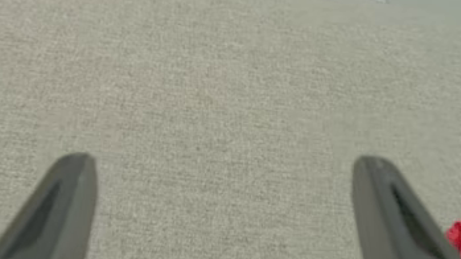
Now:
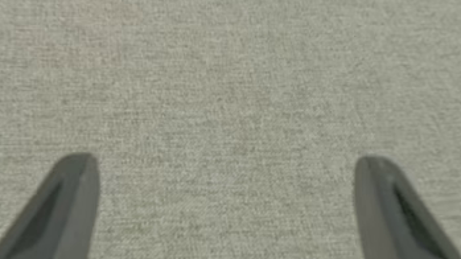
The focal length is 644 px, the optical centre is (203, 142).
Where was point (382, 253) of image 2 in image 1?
on the gripper
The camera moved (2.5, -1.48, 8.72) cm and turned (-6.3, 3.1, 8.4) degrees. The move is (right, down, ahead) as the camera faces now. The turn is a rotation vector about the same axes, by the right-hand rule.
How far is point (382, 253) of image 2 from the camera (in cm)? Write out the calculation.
In image 1: it moves with the camera, so can't triangulate
Estimated depth ≈ 8.7 cm
